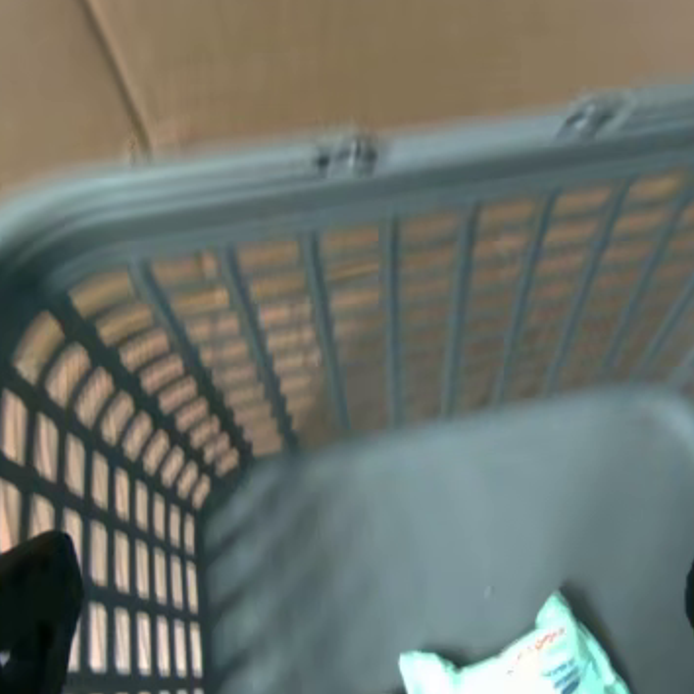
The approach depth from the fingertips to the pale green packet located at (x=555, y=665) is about 16.4 cm.
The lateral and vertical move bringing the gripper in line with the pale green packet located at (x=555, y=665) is 9.5 cm right and 23.9 cm down.
